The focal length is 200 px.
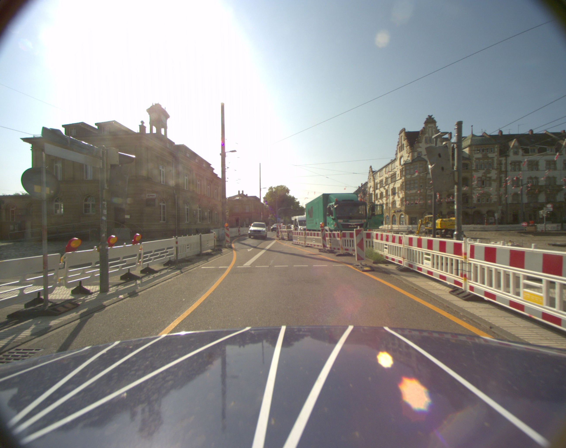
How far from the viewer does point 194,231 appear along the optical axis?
27.1m

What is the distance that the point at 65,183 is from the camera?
19953 mm

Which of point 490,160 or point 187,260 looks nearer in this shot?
point 187,260

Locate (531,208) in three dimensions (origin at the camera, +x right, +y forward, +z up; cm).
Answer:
(5384, 4324, 378)

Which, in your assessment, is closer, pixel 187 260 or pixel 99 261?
pixel 99 261

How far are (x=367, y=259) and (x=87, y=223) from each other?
26484 mm

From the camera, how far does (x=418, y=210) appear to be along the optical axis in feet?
145

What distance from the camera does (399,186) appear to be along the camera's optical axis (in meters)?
50.9

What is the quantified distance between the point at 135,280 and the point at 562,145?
7672 cm

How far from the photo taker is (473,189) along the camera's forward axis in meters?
42.1

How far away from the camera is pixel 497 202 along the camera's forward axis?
41.8 meters

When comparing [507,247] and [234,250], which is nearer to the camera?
[234,250]

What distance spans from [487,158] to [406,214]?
60.9 feet

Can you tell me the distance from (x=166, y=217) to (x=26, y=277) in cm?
2172

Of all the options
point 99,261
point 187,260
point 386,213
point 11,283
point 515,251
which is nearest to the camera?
point 11,283

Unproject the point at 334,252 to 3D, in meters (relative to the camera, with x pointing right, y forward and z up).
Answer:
(2.53, 9.94, -1.29)

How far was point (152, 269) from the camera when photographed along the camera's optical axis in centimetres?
688

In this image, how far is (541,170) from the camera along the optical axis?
4302 cm

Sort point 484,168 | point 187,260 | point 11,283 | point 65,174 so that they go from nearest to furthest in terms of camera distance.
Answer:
point 11,283 < point 187,260 < point 65,174 < point 484,168

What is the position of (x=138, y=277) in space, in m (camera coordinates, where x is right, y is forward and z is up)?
(-4.92, 6.70, -1.71)

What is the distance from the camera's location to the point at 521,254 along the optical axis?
12.9 m

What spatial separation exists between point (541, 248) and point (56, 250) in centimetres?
3539

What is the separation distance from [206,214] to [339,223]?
25.3 m
